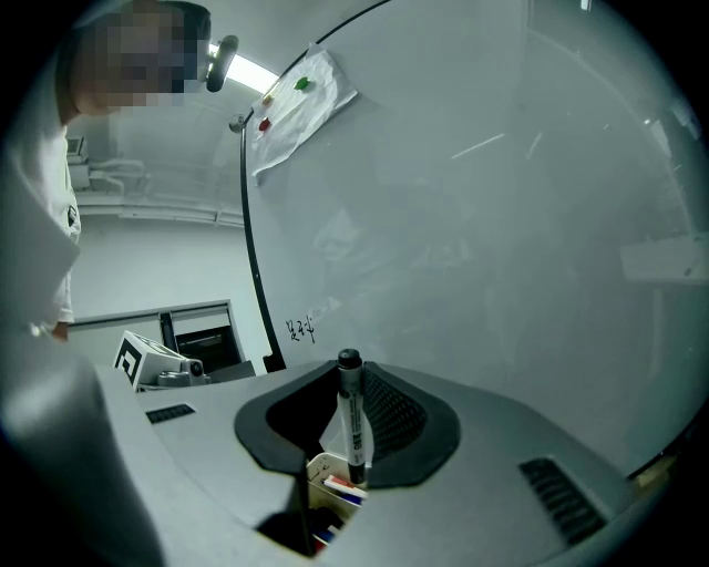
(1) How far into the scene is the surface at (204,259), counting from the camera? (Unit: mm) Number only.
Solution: 1679
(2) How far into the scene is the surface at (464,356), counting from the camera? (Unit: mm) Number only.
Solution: 96
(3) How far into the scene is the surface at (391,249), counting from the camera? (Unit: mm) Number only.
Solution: 120
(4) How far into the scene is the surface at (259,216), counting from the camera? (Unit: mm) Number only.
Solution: 220
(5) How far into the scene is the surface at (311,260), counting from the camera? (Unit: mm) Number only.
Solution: 165
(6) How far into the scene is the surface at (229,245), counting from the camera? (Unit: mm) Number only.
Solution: 1982
